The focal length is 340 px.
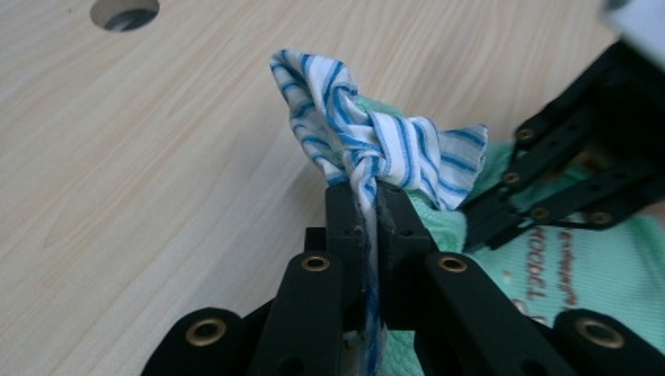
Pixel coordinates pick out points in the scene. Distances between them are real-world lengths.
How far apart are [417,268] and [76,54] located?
0.917ft

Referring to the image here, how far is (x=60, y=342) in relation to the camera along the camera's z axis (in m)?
0.160

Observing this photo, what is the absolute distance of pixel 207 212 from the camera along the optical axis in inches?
7.61

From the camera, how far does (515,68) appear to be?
265mm

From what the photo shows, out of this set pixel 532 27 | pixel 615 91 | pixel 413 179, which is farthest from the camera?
pixel 532 27

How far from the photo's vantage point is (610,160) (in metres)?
0.155

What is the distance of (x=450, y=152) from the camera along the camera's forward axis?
5.78 inches

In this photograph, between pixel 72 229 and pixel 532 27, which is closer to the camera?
pixel 72 229

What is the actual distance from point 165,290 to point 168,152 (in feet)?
0.274

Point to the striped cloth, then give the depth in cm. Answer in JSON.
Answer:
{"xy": [367, 141], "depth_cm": 10.6}

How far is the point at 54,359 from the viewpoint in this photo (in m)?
0.157

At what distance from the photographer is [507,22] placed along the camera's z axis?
288 mm

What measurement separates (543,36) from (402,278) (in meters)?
0.300

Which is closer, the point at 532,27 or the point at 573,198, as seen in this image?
the point at 573,198

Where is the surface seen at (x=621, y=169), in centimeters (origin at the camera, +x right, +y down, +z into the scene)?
(12.2, -0.8, 14.2)

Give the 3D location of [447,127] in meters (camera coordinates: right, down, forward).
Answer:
(0.079, -0.042, 0.233)

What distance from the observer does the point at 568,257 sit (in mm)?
186

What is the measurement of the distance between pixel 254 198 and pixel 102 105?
0.122 meters
